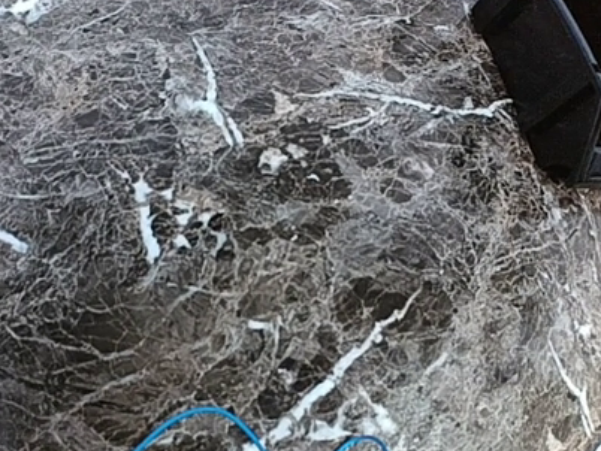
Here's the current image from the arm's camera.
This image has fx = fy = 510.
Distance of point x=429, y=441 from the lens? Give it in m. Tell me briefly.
About 0.226 meters.

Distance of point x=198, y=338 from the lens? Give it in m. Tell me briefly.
About 0.206 meters.

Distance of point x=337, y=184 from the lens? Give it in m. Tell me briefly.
About 0.260 meters.

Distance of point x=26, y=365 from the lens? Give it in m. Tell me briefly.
About 0.175 meters.

